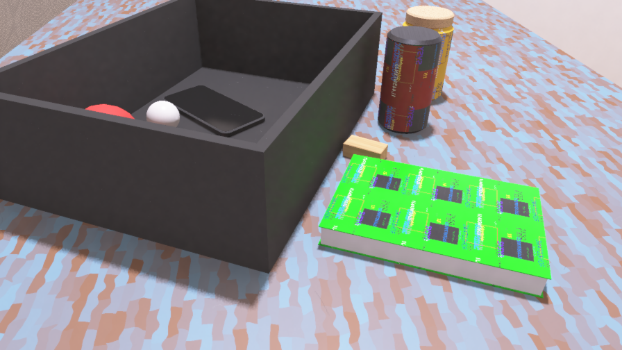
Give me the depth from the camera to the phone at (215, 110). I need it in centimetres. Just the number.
62
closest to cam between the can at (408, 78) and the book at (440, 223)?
book
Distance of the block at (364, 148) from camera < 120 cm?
yes
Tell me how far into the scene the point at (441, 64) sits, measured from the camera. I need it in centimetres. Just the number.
65
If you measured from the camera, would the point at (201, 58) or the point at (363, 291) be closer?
point at (363, 291)
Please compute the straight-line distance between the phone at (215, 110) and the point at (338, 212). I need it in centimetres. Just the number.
27
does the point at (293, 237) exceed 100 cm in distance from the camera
no
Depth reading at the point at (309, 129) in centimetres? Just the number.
42
